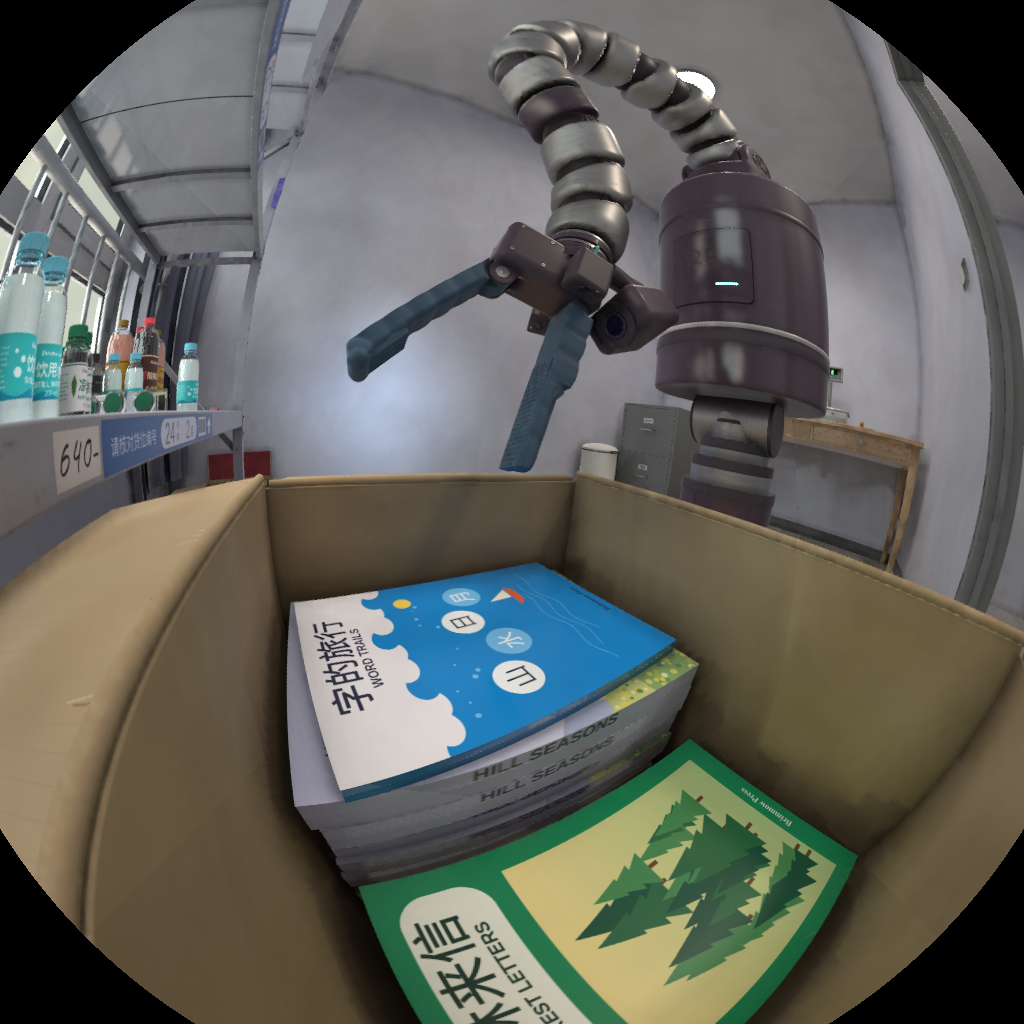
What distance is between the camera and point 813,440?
1.505 m

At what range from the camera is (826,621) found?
0.504 ft

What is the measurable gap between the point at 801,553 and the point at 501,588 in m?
0.228

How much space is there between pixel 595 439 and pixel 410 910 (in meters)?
2.636

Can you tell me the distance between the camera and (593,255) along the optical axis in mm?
228

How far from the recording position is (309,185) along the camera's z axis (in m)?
1.043

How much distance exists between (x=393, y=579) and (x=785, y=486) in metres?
2.768

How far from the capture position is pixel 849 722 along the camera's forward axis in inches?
4.97

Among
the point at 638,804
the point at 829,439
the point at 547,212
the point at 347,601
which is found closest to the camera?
the point at 638,804

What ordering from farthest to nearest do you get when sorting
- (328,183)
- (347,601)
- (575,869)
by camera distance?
1. (328,183)
2. (347,601)
3. (575,869)

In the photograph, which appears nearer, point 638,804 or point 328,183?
point 638,804

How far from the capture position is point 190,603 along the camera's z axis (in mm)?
76

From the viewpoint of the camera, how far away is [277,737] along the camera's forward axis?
142 millimetres

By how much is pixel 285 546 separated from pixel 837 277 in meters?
3.239

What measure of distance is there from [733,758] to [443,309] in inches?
15.97

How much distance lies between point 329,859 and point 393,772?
0.141m

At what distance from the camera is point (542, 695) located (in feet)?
0.577

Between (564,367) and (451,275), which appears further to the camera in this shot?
(451,275)

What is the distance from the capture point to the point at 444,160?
4.406 feet

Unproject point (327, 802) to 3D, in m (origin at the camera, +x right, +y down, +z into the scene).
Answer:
(-0.076, 0.120, 0.102)

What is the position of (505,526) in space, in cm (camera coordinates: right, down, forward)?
(-0.6, 1.4, 33.9)

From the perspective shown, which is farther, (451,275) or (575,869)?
(451,275)

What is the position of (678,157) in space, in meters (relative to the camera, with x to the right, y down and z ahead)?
(1.186, -2.526, 1.495)
